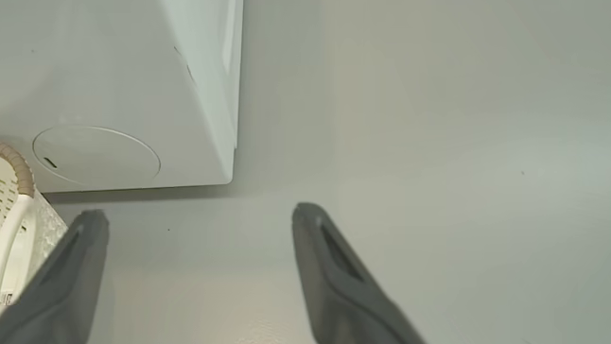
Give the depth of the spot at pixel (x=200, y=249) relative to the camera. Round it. approximately 42 cm
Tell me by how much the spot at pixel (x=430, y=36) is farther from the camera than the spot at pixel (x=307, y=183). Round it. approximately 8 cm
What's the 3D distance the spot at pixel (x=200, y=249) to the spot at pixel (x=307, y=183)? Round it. approximately 12 cm
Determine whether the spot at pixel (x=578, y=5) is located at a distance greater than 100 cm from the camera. no
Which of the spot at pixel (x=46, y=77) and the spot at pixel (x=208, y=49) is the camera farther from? the spot at pixel (x=208, y=49)
